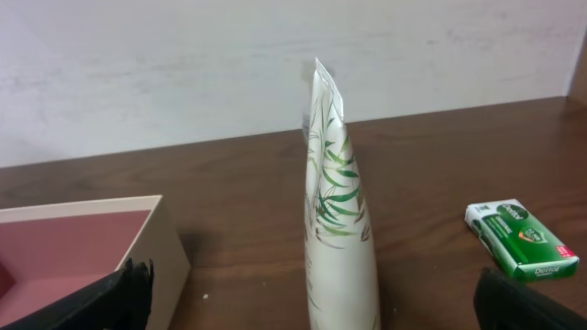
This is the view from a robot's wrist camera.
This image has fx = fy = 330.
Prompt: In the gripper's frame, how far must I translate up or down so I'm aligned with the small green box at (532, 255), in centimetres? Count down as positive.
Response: 10.7

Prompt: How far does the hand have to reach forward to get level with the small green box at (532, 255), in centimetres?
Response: 15.0

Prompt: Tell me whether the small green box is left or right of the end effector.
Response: right

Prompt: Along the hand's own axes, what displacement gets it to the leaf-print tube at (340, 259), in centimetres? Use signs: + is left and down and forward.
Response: -1.5, 4.5, 6.9

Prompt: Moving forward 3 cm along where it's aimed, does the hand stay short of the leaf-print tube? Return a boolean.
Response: True

